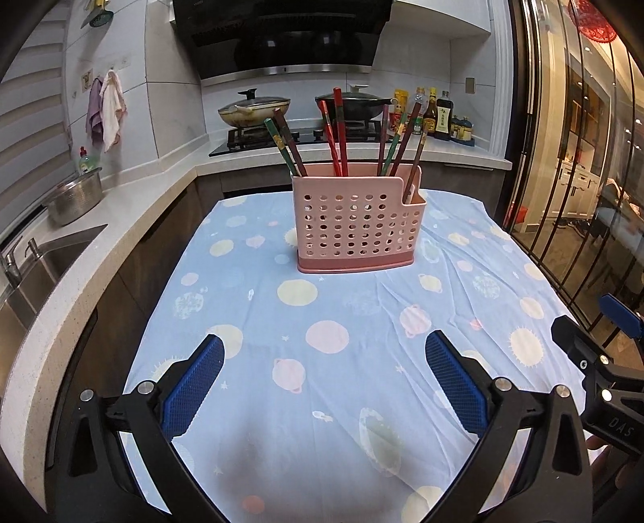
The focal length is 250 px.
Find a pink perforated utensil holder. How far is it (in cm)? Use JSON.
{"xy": [354, 224], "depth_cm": 31.9}
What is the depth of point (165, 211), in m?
0.550
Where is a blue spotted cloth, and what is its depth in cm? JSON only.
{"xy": [325, 416], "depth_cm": 20.0}
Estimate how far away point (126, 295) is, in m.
0.381
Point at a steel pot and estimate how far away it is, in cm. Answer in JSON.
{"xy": [251, 111], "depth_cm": 80.4}
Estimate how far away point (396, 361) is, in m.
0.245
